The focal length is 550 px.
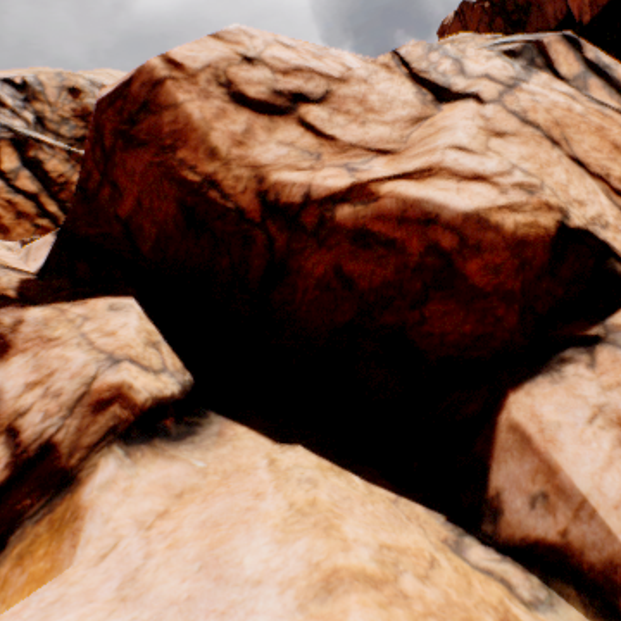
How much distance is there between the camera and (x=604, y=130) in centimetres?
762

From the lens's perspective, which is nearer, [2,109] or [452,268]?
[452,268]

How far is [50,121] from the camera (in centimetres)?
4792

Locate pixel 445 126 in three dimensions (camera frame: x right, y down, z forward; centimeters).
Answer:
(182, -247, 691)

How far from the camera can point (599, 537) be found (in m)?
4.15

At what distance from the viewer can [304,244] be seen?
6.20 metres

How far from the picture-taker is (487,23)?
50.1 m

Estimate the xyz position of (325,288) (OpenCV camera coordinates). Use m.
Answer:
(0.21, -0.28, 6.29)

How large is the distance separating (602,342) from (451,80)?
4997 mm

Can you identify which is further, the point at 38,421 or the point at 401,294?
the point at 401,294

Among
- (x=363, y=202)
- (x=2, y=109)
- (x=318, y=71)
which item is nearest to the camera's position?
(x=363, y=202)

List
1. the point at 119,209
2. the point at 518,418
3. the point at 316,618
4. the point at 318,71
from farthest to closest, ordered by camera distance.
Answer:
the point at 318,71 > the point at 119,209 > the point at 518,418 > the point at 316,618

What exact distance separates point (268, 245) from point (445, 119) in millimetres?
3050

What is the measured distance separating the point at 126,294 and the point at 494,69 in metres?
6.29

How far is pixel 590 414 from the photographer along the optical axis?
4733mm

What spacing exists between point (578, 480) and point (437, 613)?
65.7 inches

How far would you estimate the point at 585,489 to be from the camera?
4331 millimetres

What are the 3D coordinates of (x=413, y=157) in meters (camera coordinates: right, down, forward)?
(1.29, -1.92, 6.56)

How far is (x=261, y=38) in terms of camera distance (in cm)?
811

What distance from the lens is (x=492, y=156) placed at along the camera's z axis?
6.31 metres

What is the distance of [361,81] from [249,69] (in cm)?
169

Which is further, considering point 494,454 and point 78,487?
point 494,454

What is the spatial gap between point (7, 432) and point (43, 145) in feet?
148
